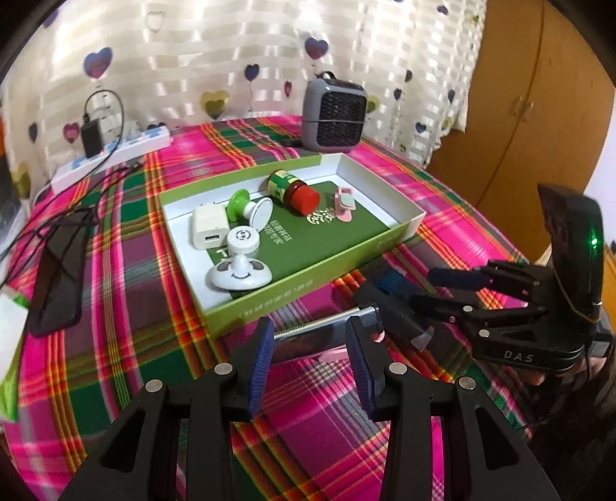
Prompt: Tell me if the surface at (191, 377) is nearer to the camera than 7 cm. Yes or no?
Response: no

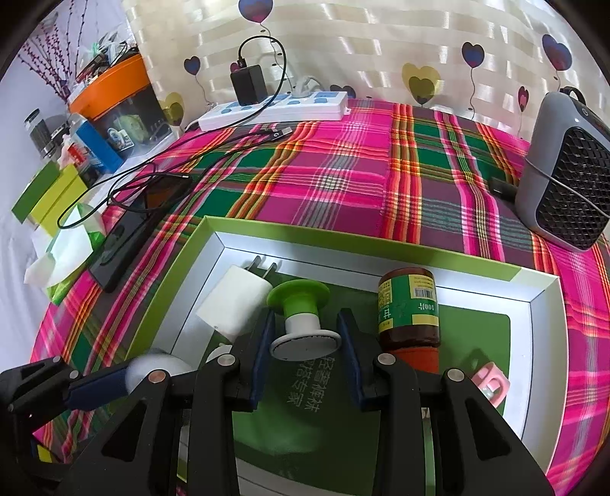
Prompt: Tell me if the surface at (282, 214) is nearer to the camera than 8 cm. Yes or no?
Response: no

